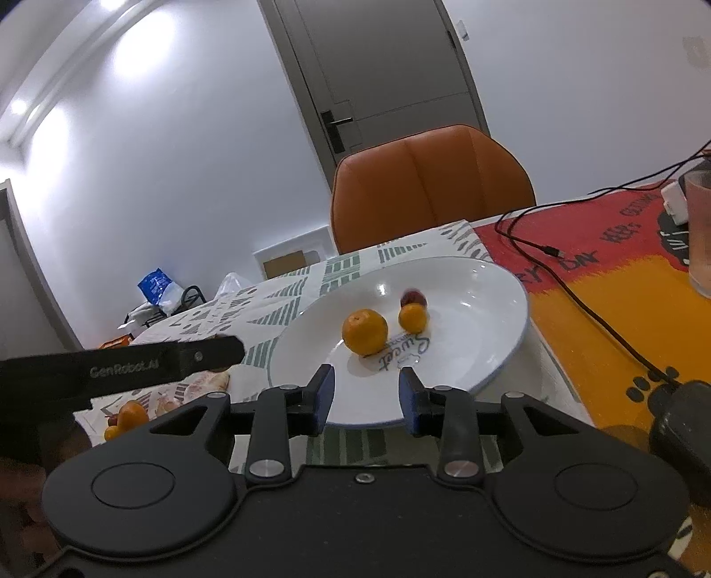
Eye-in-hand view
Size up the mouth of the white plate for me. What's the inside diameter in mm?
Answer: ~187 millimetres
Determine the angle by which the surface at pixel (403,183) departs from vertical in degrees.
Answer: ~20°
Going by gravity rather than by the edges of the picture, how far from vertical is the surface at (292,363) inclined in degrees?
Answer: ~47°
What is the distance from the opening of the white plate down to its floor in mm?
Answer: ~36 millimetres
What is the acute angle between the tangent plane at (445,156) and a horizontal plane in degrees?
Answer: ~65°
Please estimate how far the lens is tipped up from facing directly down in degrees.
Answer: ~66°
